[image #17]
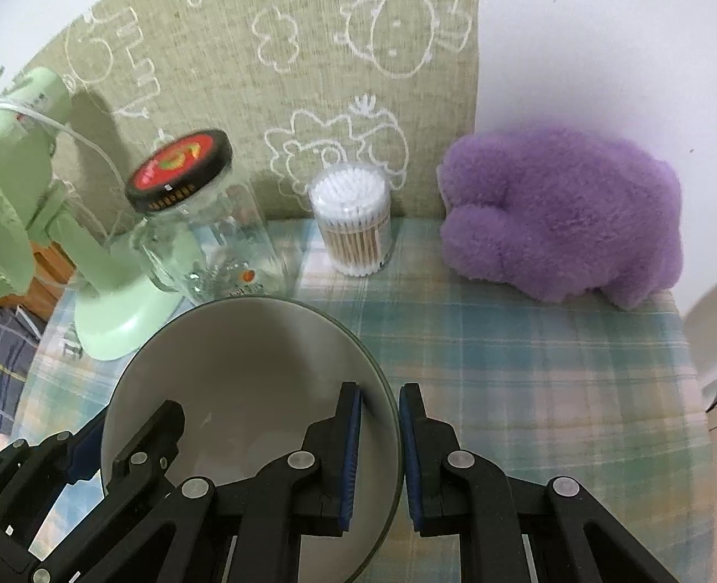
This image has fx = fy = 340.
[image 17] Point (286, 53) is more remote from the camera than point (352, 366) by 3.4 inches.
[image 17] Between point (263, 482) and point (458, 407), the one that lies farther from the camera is point (458, 407).
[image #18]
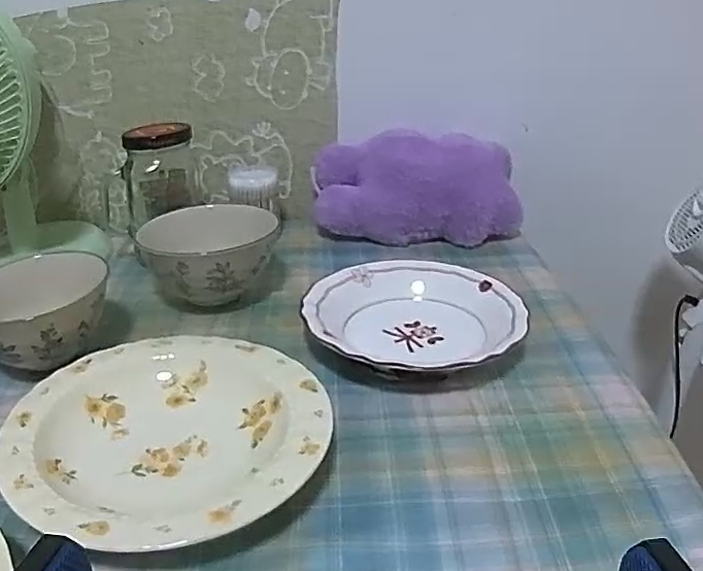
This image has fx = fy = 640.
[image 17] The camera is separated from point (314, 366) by 5.6 inches.
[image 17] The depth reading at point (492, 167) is 8.6 inches.
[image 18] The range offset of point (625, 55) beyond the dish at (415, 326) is 7.4 inches.
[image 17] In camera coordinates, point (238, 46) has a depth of 8.0 inches.
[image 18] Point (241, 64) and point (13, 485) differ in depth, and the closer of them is point (13, 485).
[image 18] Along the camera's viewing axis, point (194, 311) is 21.9 inches out.
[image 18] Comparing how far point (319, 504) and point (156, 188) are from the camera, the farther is point (156, 188).
